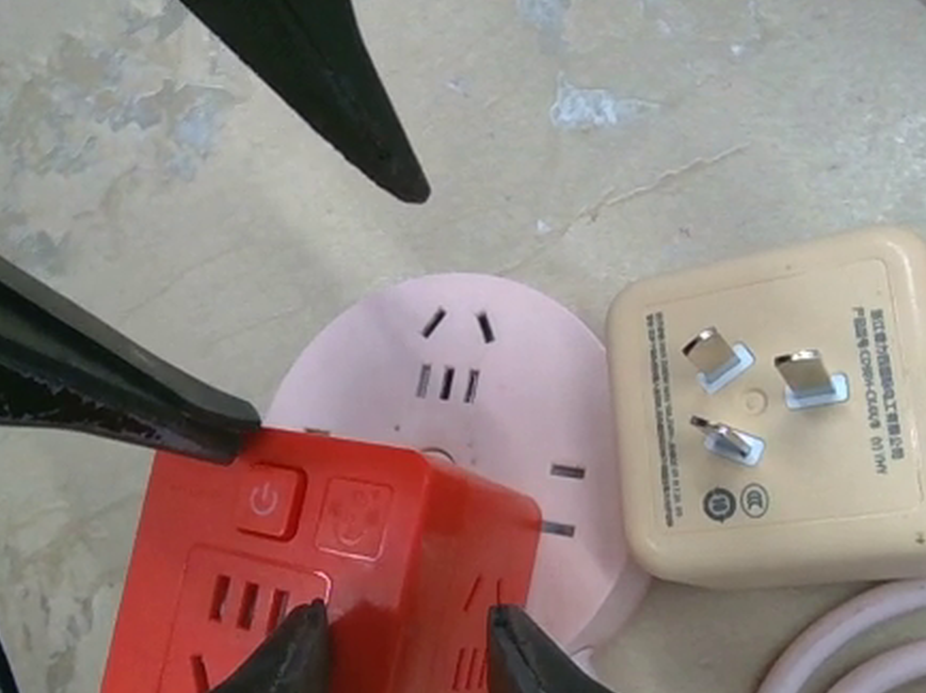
[request] is the claw on the left of the beige square plug block @ <809, 497>?
A. No B. Yes
[reply] B
[request] How should the gripper move laterally to line up with the red square socket adapter @ <346, 523>: to the right or to the left?
A. right B. left
[reply] B
